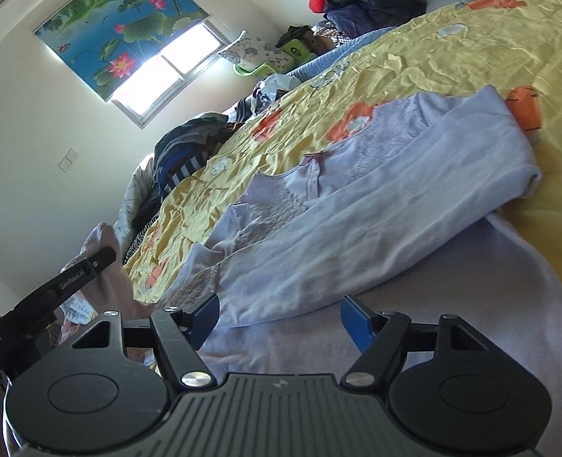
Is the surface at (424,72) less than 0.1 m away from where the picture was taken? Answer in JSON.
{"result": false}
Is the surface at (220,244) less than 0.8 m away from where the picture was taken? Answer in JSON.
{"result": true}
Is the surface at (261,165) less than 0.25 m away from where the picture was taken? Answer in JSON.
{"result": false}
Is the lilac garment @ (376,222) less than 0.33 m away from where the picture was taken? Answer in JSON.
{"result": true}
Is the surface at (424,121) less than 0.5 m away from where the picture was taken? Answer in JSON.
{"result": true}
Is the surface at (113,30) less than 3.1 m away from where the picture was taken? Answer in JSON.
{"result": true}
